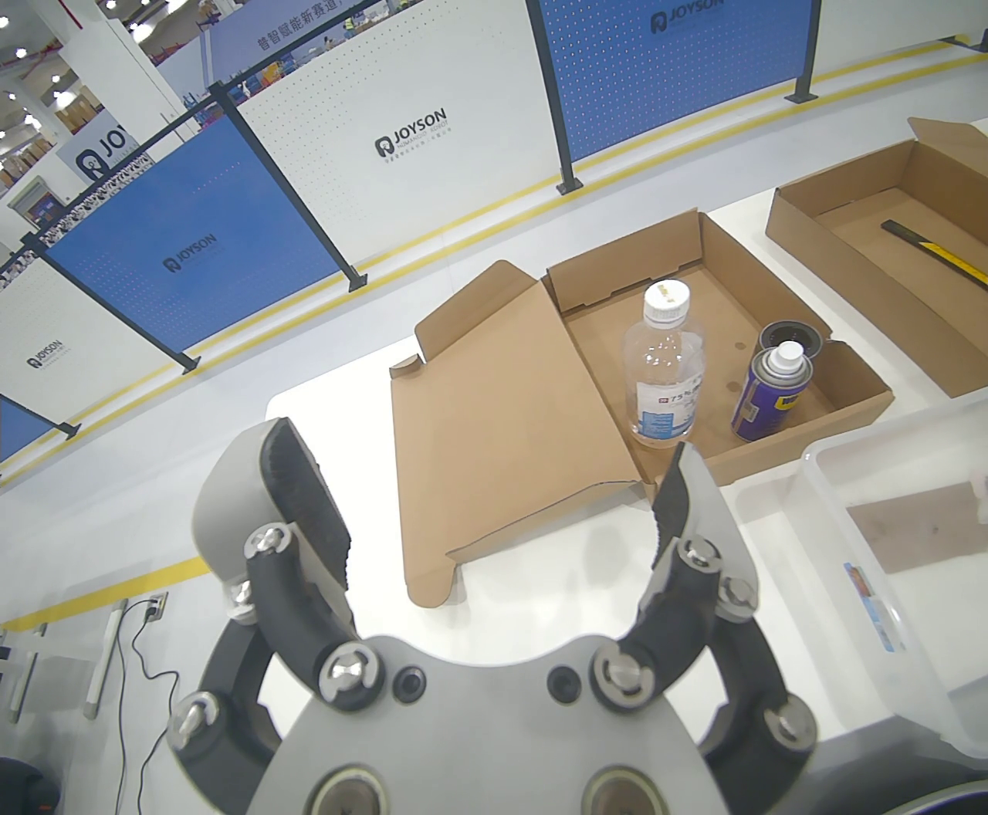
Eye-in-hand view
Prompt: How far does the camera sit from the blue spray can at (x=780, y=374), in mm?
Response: 284

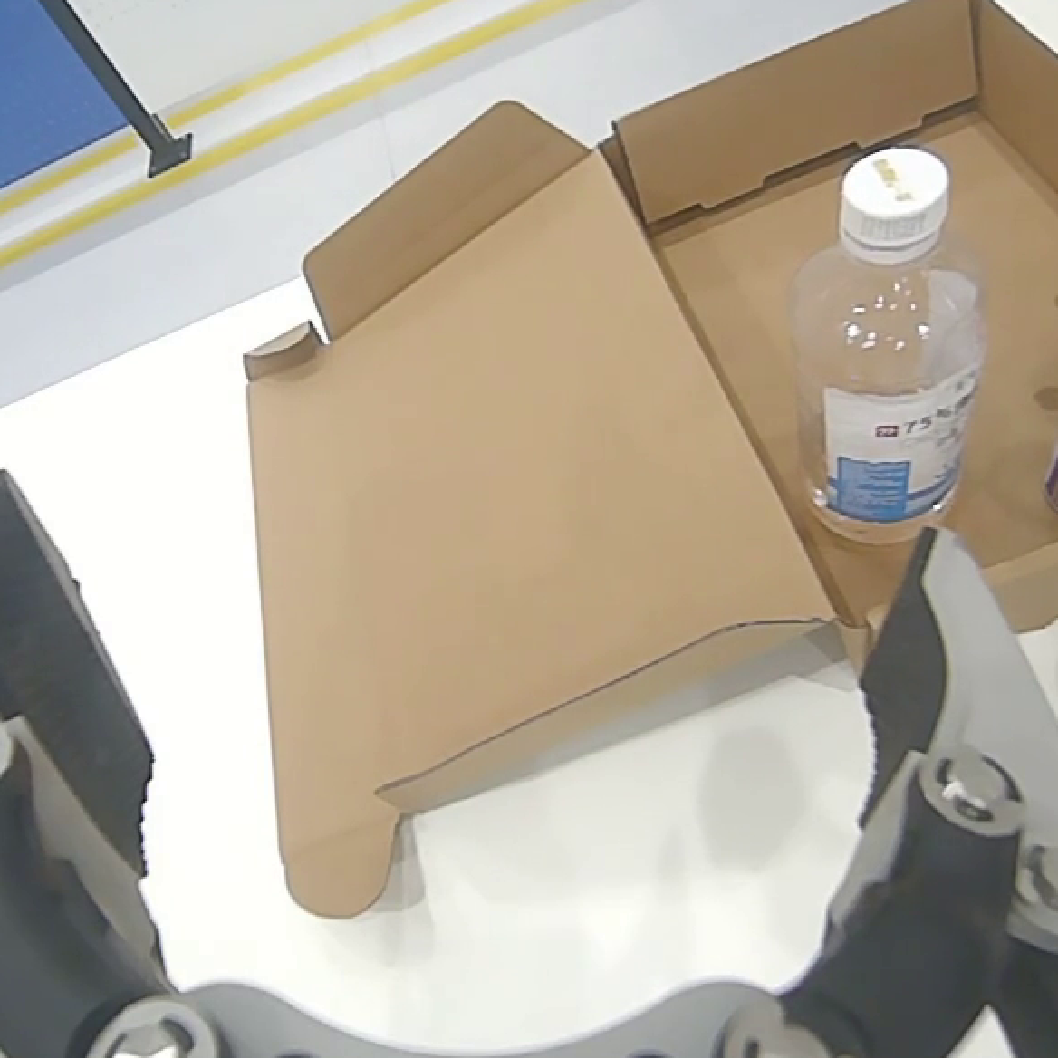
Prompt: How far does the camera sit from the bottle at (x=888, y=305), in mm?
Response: 278

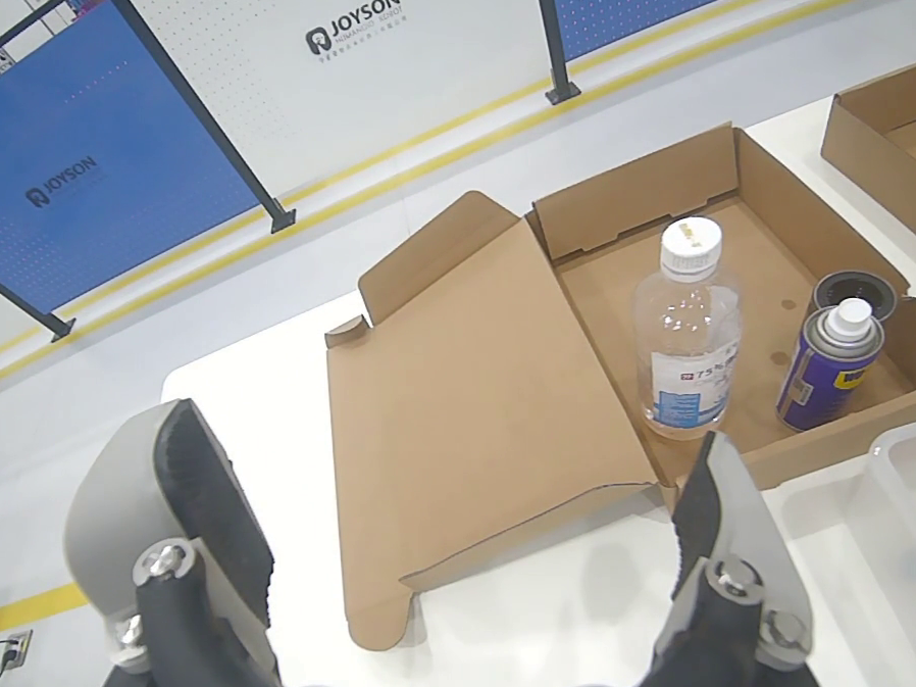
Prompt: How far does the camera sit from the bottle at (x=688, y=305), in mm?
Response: 278

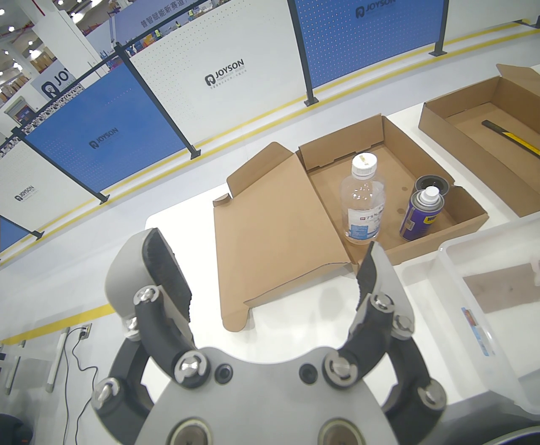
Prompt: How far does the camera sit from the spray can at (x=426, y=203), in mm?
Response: 283

